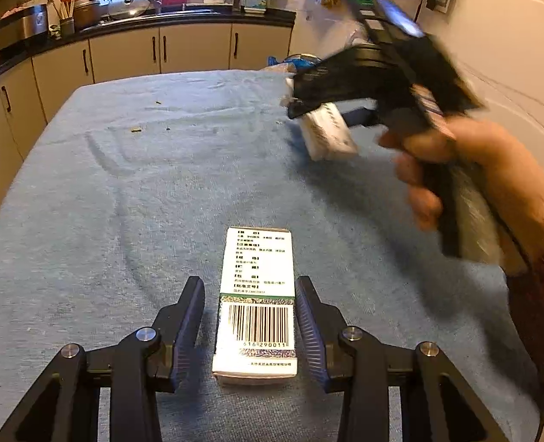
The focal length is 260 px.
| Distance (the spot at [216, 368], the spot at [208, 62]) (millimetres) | 1449 |
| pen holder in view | no |
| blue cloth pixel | [123, 208] |
